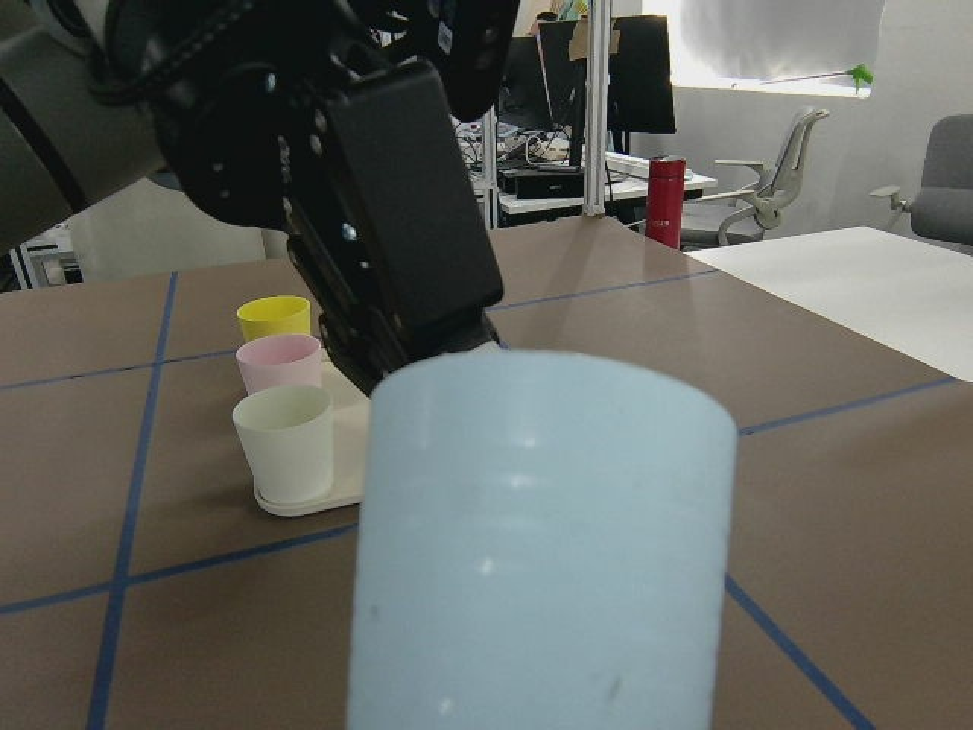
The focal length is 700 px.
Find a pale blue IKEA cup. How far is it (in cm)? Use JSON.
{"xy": [545, 510], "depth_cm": 12.9}
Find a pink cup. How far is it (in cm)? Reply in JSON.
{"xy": [271, 361], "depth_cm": 67.9}
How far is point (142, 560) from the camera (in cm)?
52.4
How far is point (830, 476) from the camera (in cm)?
58.1
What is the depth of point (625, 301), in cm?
96.5
